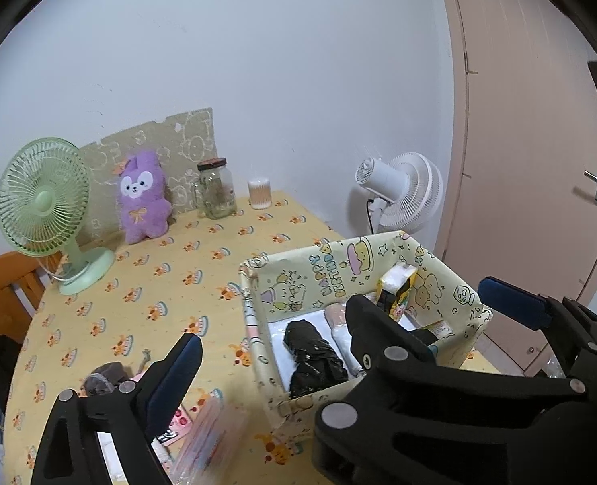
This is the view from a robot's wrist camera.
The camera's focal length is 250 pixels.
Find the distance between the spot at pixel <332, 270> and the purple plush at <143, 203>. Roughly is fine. 474 mm.
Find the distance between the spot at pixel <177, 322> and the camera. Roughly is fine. 298 mm.
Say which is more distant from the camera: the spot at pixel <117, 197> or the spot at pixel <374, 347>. The spot at pixel <117, 197>.
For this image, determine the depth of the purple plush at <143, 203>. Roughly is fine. 494 mm.
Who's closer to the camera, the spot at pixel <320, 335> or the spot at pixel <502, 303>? The spot at pixel <502, 303>.
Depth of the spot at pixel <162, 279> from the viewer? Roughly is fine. 386 mm.
